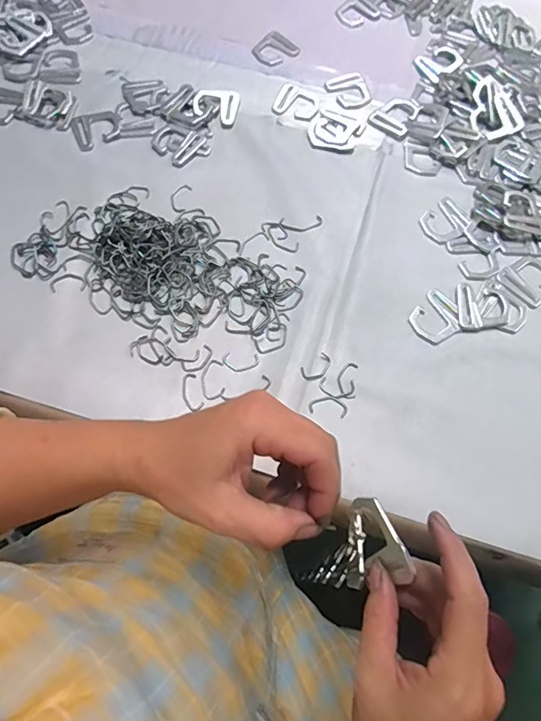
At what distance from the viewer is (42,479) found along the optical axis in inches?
10.71

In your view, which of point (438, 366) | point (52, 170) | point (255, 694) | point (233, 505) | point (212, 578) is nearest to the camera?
point (233, 505)

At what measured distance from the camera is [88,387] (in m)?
0.42

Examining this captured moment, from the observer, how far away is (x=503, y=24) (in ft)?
1.88

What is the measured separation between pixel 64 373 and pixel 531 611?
45.22 inches

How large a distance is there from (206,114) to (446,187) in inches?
11.12

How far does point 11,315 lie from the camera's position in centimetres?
44.6

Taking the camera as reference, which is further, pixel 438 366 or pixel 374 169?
pixel 374 169

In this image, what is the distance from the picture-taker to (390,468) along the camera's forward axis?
407 mm

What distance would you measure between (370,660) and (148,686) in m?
0.12

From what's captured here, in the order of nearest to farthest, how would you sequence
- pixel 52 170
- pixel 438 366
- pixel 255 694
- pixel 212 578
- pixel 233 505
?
pixel 233 505 → pixel 255 694 → pixel 212 578 → pixel 438 366 → pixel 52 170

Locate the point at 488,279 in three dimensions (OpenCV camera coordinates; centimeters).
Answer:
(21.9, -8.1, 46.7)

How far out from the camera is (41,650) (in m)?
0.20

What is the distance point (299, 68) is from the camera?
569 mm

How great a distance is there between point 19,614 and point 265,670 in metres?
0.21

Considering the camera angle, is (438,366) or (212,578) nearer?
(212,578)

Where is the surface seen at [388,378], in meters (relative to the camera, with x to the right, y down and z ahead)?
(0.108, 0.016, 0.434)

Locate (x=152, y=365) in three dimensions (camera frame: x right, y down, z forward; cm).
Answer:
(-10.8, 0.4, 43.8)

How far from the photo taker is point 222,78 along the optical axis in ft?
1.81

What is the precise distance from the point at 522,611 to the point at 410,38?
1.17 metres

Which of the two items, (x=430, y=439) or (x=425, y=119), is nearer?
(x=430, y=439)

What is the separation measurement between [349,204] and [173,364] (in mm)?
250

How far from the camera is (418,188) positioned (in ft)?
1.66
